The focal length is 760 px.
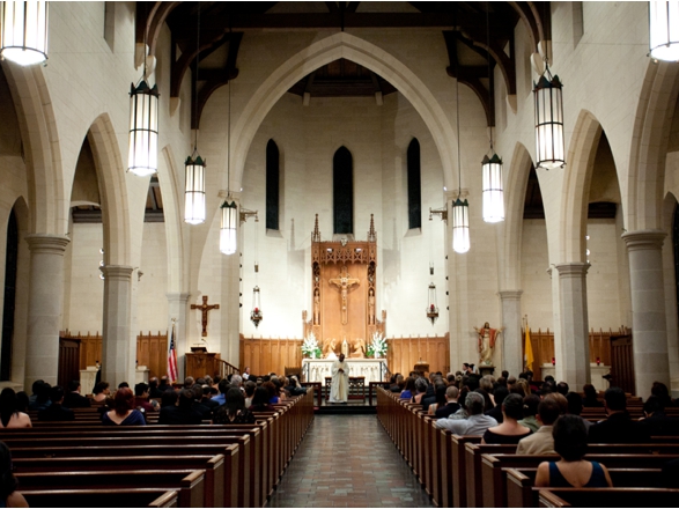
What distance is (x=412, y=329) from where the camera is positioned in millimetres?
26792

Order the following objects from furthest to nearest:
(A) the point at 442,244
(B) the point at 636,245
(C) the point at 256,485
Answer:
(A) the point at 442,244 → (B) the point at 636,245 → (C) the point at 256,485

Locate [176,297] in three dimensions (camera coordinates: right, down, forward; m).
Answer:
(-4.69, 1.25, 21.92)

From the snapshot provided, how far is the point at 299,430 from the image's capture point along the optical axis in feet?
44.8

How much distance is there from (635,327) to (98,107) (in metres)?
10.4

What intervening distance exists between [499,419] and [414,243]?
1975 cm

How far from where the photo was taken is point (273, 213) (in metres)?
28.1

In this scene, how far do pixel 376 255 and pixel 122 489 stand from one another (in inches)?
942

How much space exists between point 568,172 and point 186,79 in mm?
11573

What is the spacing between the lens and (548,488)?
3.69 meters

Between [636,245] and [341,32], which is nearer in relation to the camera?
[636,245]

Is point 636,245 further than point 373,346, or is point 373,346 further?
point 373,346

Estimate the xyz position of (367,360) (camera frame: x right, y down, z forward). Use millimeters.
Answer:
(899, 3426, 24603)

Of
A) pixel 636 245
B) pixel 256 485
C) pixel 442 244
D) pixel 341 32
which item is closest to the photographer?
pixel 256 485

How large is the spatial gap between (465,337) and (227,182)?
836cm

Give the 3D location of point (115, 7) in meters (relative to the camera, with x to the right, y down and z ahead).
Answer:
(-4.49, -4.95, 15.26)

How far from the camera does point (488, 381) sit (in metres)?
10.9

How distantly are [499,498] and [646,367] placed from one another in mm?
8773

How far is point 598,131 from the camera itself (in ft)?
50.1

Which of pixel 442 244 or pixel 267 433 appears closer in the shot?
pixel 267 433

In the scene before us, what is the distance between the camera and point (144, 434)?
268 inches

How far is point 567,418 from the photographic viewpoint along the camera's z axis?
4.17m

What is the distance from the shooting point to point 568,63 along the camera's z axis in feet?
52.0
